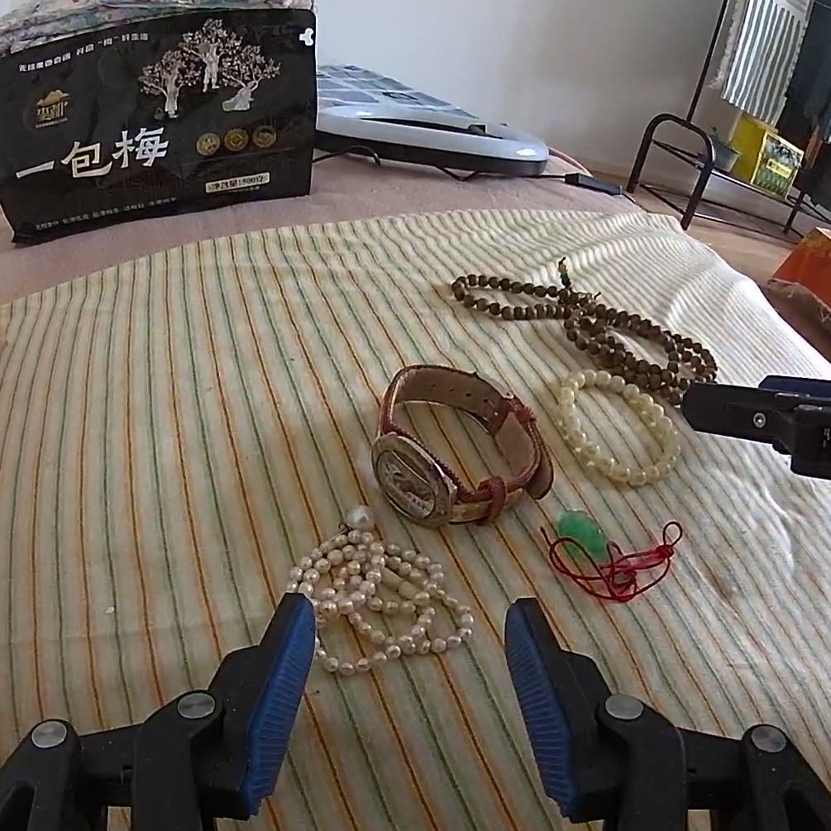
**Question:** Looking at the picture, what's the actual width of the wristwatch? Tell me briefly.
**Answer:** Something like 58 mm.

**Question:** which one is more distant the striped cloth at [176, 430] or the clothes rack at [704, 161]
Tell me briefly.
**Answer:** The clothes rack is deeper.

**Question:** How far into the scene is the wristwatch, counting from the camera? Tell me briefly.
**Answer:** That's 155 mm.

